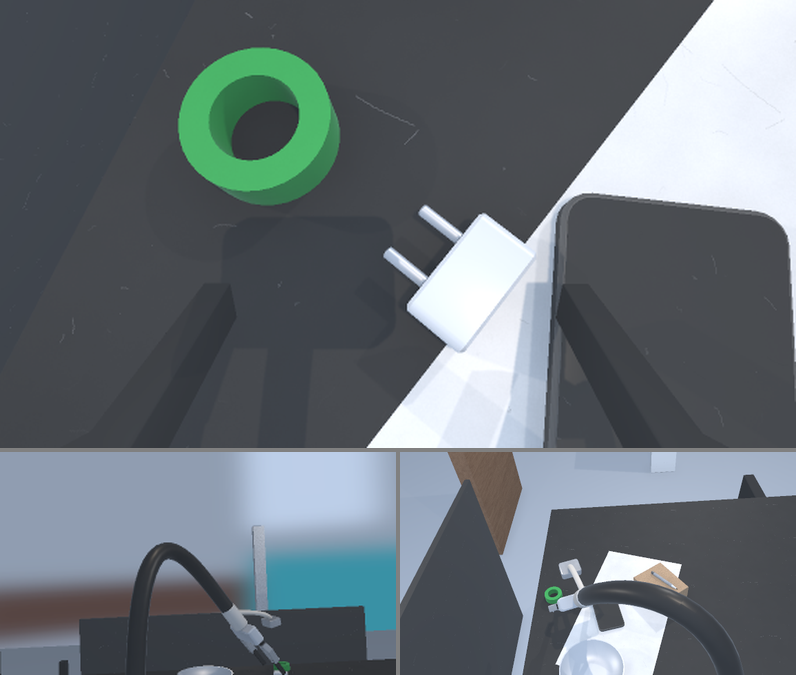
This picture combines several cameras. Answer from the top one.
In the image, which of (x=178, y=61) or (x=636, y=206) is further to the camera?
(x=178, y=61)

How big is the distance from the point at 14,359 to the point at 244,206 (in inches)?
3.84

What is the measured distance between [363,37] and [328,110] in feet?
0.151

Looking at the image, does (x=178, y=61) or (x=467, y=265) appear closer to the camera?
(x=467, y=265)

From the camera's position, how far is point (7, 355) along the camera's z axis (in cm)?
49.6

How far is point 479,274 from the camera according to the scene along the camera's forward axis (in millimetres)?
137

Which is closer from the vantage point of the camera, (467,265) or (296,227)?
(467,265)

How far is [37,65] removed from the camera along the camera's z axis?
41.8cm

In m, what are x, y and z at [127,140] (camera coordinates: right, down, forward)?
(-0.107, -0.033, 0.171)

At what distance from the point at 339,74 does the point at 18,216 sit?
468mm

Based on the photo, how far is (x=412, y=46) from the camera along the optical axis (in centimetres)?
17.5

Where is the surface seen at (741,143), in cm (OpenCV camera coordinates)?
(12.6, -3.0, 16.1)

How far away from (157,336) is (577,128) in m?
0.172

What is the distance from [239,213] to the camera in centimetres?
16.3

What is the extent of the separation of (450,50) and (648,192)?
9.2cm

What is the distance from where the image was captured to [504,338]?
0.492 feet

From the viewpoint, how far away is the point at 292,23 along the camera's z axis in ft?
0.588

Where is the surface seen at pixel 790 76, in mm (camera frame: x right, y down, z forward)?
(148, -56, 165)

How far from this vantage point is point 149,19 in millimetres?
526

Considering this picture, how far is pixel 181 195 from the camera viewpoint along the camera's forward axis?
0.166 metres

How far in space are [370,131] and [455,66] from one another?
43mm
